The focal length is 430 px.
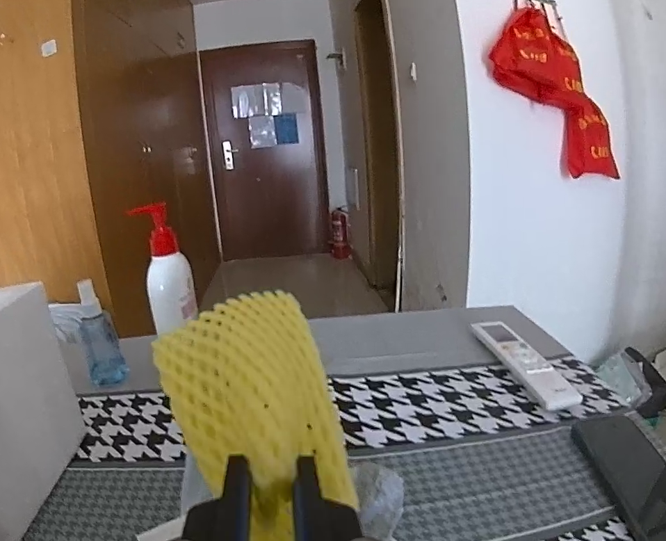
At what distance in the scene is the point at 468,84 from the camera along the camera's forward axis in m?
1.235

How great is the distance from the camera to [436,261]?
5.595 feet

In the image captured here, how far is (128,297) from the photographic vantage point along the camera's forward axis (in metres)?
1.568

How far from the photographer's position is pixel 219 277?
3.438m

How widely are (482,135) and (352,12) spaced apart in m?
1.928

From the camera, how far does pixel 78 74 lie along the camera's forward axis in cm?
118.7

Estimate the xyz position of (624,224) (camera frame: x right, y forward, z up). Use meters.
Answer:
(1.172, 1.418, 0.247)

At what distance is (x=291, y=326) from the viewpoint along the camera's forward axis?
0.164 m

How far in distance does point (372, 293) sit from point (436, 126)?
60.63 inches

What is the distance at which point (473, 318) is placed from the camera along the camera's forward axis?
23.02 inches

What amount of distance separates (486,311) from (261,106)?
3.462m

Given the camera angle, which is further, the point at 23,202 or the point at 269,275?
the point at 269,275

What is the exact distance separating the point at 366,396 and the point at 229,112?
3.652 meters

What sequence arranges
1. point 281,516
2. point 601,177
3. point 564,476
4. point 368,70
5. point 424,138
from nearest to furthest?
1. point 281,516
2. point 564,476
3. point 601,177
4. point 424,138
5. point 368,70

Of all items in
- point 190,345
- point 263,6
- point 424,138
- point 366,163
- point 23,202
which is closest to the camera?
point 190,345

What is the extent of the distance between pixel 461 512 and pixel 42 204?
5.140 feet

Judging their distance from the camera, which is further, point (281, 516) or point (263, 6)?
point (263, 6)

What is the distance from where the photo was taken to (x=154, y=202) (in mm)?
2029

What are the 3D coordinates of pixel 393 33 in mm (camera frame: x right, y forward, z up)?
(329, 1859, 1177)

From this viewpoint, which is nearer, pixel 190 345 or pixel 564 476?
pixel 190 345

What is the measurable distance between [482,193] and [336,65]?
9.003 ft

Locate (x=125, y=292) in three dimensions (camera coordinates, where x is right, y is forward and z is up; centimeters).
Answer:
(-81.3, 154.3, -6.4)

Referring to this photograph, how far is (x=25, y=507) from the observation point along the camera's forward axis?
0.221 m
